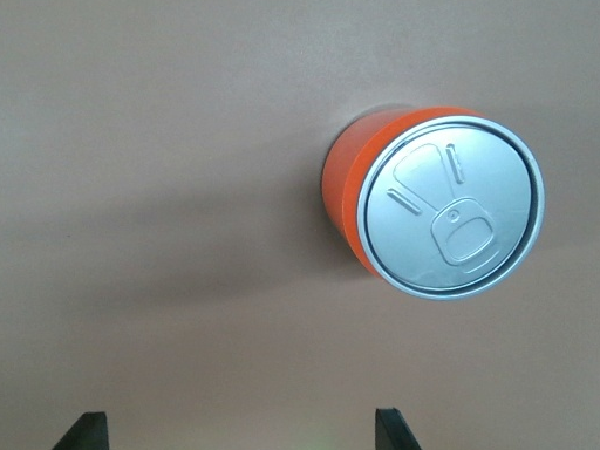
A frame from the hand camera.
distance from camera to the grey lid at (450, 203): 39.4 cm
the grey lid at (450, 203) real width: 16.1 cm
